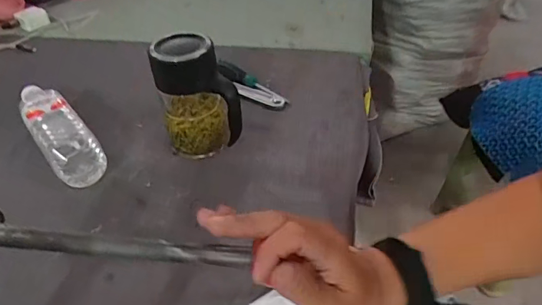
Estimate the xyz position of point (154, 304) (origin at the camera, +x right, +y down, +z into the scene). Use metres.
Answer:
(-0.111, 0.145, 0.421)

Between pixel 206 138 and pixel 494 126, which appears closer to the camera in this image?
pixel 206 138

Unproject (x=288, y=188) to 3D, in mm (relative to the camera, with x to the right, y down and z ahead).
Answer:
(22, 45, 560)

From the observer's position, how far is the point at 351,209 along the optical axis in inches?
22.46

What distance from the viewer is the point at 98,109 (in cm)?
67.7

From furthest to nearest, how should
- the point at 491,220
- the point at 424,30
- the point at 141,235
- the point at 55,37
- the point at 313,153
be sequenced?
the point at 424,30 → the point at 55,37 → the point at 313,153 → the point at 141,235 → the point at 491,220

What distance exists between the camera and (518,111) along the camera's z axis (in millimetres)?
1058

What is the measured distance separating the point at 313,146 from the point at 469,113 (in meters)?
0.719

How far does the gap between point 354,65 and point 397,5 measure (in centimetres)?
88.4

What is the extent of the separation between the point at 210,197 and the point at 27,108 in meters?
0.296

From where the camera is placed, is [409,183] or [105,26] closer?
[105,26]

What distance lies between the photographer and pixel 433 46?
1634 mm

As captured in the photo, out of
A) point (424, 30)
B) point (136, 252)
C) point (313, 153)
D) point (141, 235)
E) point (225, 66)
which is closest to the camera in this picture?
point (136, 252)

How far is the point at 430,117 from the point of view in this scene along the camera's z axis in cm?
177.1

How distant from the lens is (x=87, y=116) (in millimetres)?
657

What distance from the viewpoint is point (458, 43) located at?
165.7 centimetres

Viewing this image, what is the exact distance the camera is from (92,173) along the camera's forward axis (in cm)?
56.5

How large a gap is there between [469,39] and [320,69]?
3.740 ft

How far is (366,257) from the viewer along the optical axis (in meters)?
0.346

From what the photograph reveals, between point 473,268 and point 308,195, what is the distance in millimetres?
214

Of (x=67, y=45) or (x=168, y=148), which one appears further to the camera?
(x=67, y=45)

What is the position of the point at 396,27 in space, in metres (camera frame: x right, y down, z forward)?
(0.463, -0.463, 1.629)

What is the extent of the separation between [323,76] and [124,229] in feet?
1.418
